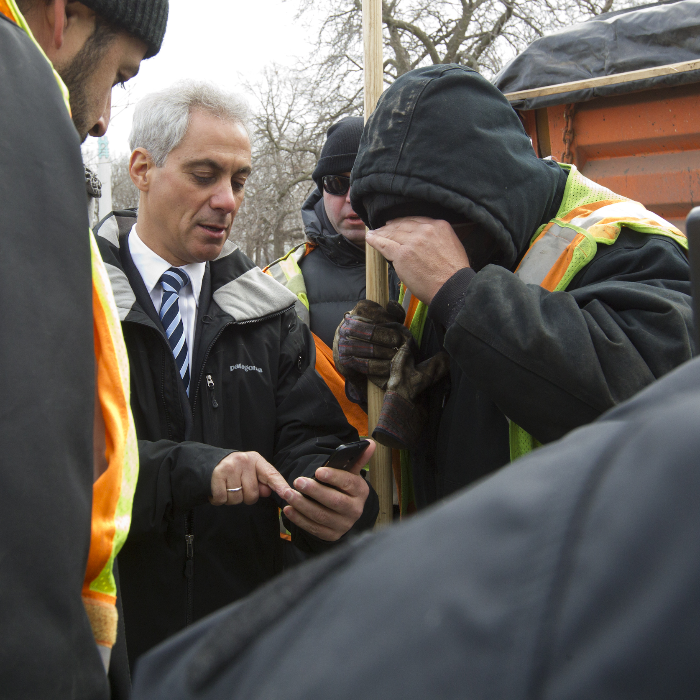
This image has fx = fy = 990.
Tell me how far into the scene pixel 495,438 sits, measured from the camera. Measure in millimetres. 1242 millimetres
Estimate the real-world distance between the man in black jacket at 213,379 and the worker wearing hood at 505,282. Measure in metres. 0.445 metres
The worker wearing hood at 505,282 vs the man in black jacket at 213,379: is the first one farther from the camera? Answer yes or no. no
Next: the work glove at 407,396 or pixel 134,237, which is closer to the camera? the work glove at 407,396
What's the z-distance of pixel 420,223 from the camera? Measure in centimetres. 124.4 centimetres
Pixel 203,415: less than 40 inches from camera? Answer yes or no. no
